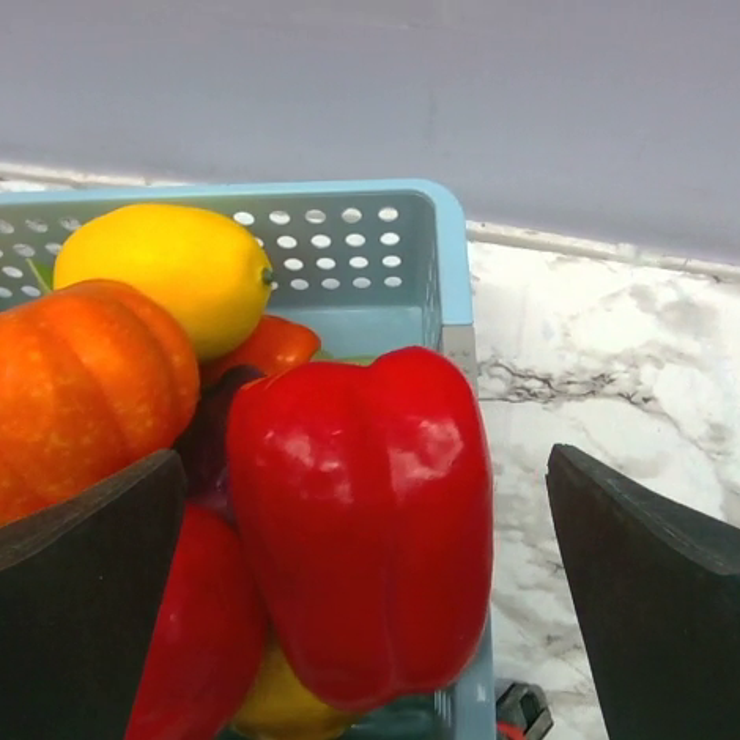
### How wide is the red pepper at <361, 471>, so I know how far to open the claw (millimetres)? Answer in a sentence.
The red pepper at <361, 471> is approximately 64 millimetres in width.

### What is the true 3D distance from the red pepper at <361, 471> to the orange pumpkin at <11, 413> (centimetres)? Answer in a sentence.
From the red pepper at <361, 471> to the orange pumpkin at <11, 413> it is 8.4 centimetres.

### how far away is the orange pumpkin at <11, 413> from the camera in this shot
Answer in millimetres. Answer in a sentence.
Looking through the camera, the orange pumpkin at <11, 413> is about 145 millimetres away.

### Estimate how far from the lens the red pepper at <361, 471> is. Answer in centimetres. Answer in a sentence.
Looking through the camera, the red pepper at <361, 471> is about 14.5 centimetres away.

